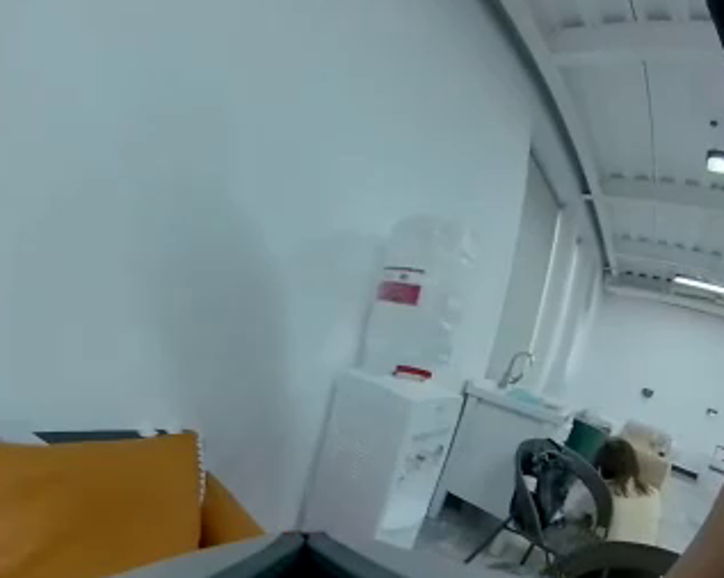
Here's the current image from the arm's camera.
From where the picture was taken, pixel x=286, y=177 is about 34.6 in away.
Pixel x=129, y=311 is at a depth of 24.2 in.
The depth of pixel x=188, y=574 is 2.4 in.
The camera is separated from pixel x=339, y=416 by 39.0 in.
